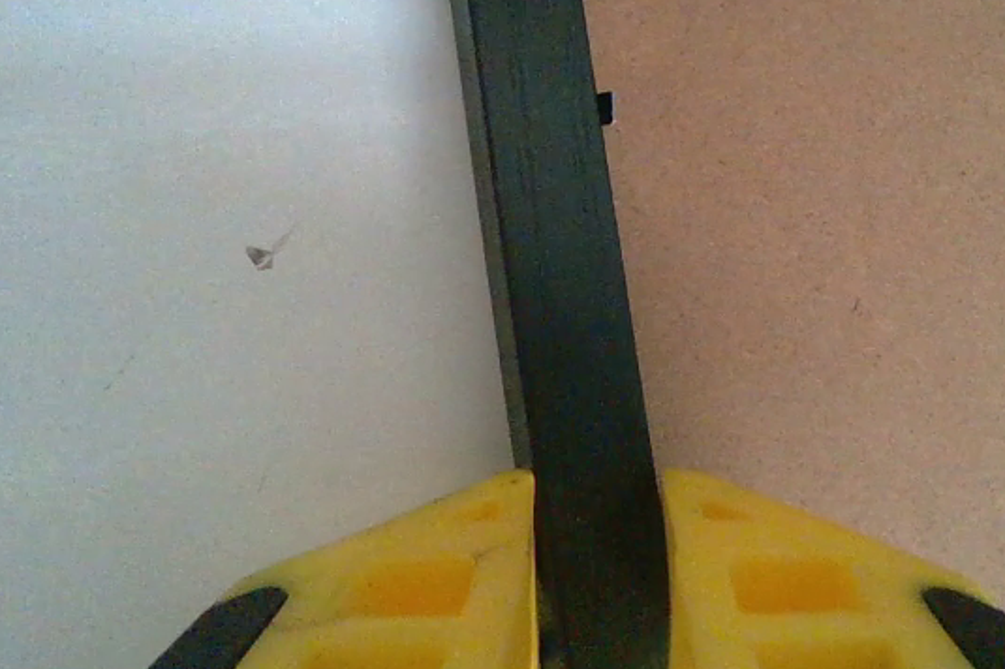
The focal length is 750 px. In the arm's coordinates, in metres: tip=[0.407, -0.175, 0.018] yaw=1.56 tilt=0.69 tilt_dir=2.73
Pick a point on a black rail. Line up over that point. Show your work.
Black rail: pixel (553, 217)
Where the gripper would land: (597, 509)
Error right in the image ~ -0.007 m
Error up in the image ~ 0.036 m
Image right, in the arm's axes = (cos(yaw), sin(yaw)) = (cos(1.56), sin(1.56)) = (0.011, 1.000)
Image up, in the arm's axes = (-sin(yaw), cos(yaw)) = (-1.000, 0.011)
Move = error right * image right + error up * image up = -0.007 * (0.011, 1.000) + 0.036 * (-1.000, 0.011) = (-0.036, -0.007) m
New position = tip + move = (0.407, -0.175) + (-0.036, -0.007) = (0.371, -0.182) m
Distance to move = sqrt((-0.036)**2 + (-0.007)**2) = 0.037 m
Lined up to begin with (within 0.02 m)? 0.037 >= 0.02, so no
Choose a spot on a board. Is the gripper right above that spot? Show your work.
Board: pixel (891, 160)
Where the gripper would land: (597, 509)
Error right in the image ~ 0.053 m
Error up in the image ~ 0.052 m
Image right, in the arm's axes = (cos(yaw), sin(yaw)) = (cos(1.56), sin(1.56)) = (0.011, 1.000)
Image up, in the arm's axes = (-sin(yaw), cos(yaw)) = (-1.000, 0.011)
Move = error right * image right + error up * image up = 0.053 * (0.011, 1.000) + 0.052 * (-1.000, 0.011) = (-0.051, 0.054) m
New position = tip + move = (0.407, -0.175) + (-0.051, 0.054) = (0.356, -0.121) m
Distance to move = sqrt((-0.051)**2 + 0.054**2) = 0.074 m
Lined up (within 0.02 m)? 0.074 >= 0.02, so no
